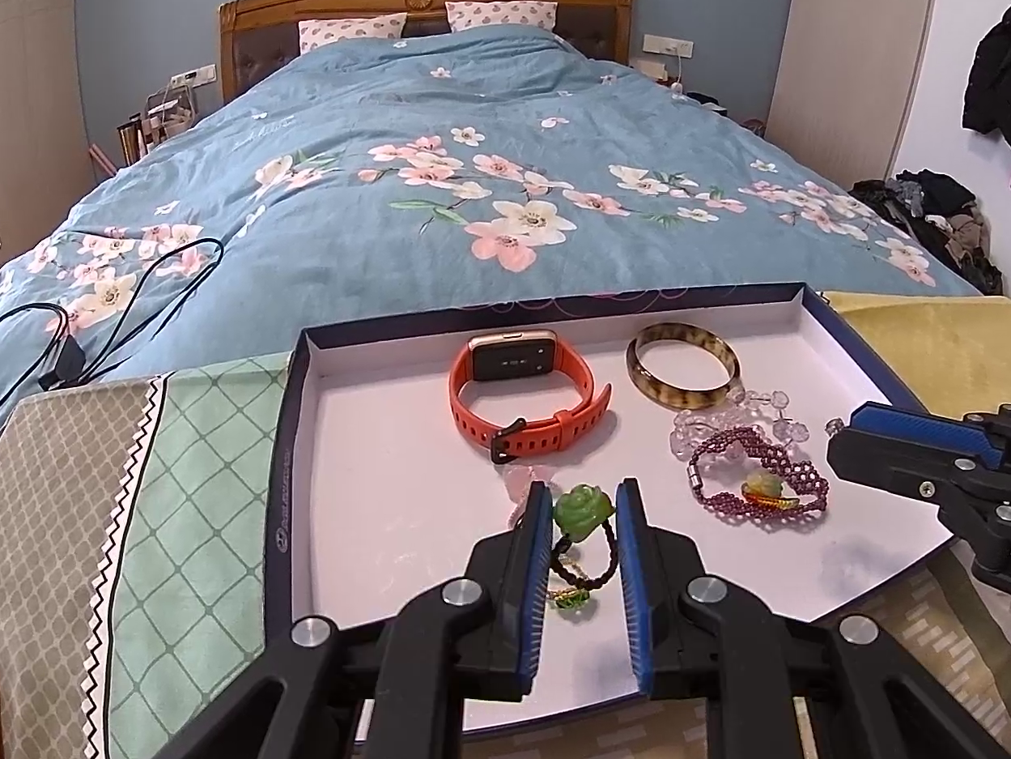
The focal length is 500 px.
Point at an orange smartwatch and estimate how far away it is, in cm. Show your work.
Position in the image: (528, 353)
Endpoints: (467, 342), (572, 444)
Apparent size = √((572 − 467)² + (444 − 342)²) = 146 px
Physical size ≈ 6.7 cm
Depth = focal length × physical size ÷ apparent size = 500 × 6.7 ÷ 146 = 22.9 cm
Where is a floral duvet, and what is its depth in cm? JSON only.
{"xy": [469, 192], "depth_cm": 54.0}
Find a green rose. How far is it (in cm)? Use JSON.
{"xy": [582, 510], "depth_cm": 12.9}
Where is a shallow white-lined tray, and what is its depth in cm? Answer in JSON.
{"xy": [393, 499], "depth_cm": 18.7}
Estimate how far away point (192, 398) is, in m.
0.208
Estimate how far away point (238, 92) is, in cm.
148.6
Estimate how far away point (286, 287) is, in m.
0.380
